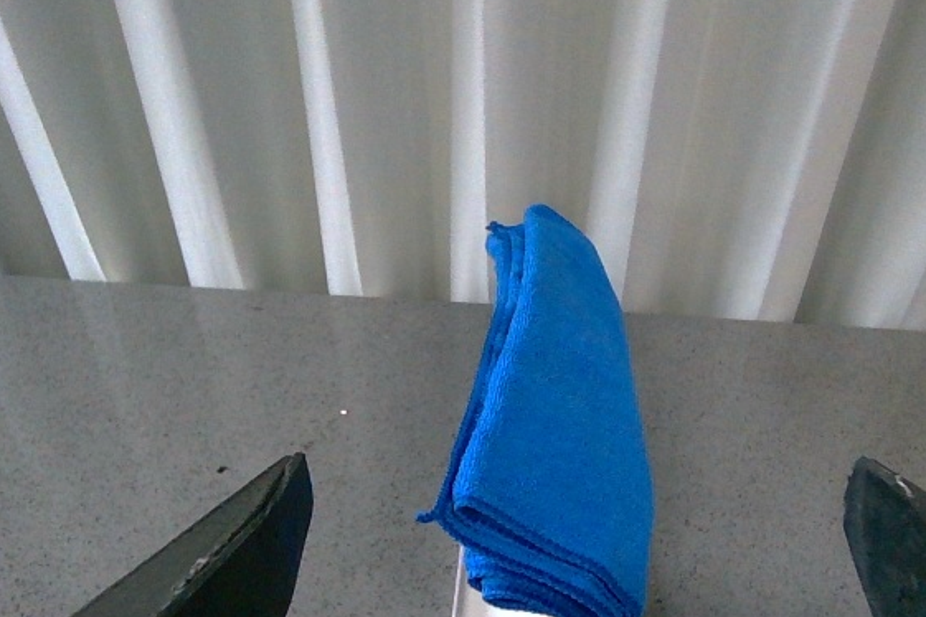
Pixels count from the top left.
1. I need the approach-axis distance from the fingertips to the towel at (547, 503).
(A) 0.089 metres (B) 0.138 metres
(B) 0.138 metres
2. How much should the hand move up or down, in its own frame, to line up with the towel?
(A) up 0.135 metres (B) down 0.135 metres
(B) down 0.135 metres
